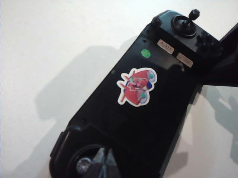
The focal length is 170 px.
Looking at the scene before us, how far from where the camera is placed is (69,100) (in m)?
0.160

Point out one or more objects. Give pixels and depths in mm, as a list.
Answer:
- remote control (145, 111): 153 mm

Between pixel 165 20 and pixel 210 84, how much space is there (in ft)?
0.291

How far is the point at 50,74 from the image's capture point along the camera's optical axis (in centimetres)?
16.2

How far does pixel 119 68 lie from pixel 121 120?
0.051 metres

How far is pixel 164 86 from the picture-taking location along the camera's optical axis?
0.170 meters

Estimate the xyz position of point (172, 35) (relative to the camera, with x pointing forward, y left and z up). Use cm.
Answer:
(18.7, -5.6, 6.0)

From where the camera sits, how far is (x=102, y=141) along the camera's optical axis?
0.125 m

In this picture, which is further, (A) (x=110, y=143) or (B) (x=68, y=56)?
(B) (x=68, y=56)

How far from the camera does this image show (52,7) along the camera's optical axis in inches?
7.36

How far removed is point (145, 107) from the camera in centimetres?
15.5

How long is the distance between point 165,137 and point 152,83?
0.173 feet

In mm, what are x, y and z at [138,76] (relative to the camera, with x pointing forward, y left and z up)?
(165, -16, 13)

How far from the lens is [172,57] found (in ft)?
0.616

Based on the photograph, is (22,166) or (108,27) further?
(108,27)

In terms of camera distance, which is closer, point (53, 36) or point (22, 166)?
point (22, 166)

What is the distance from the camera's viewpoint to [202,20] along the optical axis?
27.4 cm

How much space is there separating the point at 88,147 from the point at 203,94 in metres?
0.169
